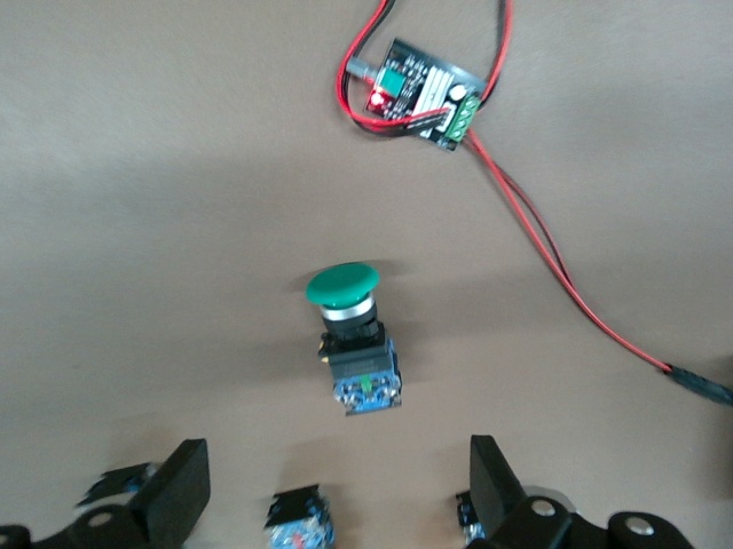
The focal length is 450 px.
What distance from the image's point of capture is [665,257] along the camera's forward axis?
0.25 metres

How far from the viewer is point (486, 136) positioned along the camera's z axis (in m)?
0.23

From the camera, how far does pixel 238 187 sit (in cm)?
23.2

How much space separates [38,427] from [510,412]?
30.0 cm

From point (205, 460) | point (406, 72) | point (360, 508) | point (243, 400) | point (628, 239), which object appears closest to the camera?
point (205, 460)

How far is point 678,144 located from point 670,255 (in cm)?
6.0

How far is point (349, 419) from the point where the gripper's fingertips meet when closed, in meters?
0.12

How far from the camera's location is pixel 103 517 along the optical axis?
10.2cm

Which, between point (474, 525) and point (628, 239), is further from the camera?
point (474, 525)

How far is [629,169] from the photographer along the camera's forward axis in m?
0.23

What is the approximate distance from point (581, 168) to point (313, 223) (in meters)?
0.14

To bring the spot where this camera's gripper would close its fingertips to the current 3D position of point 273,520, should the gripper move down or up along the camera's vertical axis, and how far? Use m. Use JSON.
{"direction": "down", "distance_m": 0.091}

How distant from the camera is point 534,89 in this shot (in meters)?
0.22

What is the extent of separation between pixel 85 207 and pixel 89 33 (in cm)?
8.4

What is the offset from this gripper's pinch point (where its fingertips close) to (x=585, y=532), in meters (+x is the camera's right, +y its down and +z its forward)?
(0.060, -0.004, -0.062)

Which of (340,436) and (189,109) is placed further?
(340,436)

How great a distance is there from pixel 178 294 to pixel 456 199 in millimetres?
164

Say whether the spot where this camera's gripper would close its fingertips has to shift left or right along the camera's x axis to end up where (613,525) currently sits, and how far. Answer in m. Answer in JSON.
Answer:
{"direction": "right", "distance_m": 0.064}

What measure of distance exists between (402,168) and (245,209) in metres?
0.09

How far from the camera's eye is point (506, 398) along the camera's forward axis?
0.28m

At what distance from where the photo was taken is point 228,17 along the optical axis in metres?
0.21

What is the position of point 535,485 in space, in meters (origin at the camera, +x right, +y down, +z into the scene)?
(0.113, 0.141, 0.300)

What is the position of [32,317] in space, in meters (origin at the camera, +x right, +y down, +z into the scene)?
(-0.195, 0.022, 0.254)

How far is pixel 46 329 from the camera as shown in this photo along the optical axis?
257 mm

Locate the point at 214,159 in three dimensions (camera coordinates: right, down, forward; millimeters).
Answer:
(-80, -62, 227)

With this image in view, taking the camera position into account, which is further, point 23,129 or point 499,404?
point 499,404

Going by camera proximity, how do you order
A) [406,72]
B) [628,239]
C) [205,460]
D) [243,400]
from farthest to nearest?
[243,400] → [628,239] → [406,72] → [205,460]
